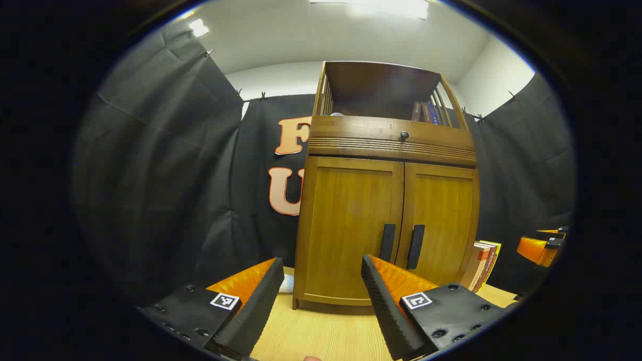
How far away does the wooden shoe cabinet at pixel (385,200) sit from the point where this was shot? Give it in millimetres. Roughly 448 mm from the viewpoint.
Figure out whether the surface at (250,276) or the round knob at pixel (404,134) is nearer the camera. It's the surface at (250,276).
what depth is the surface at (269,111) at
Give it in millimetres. It's 1174 mm away.
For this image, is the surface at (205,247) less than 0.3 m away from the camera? no
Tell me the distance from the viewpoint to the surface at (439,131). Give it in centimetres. The camera is 43.7 cm from the surface at (439,131).
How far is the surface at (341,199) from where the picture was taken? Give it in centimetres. 47.3 cm from the camera.
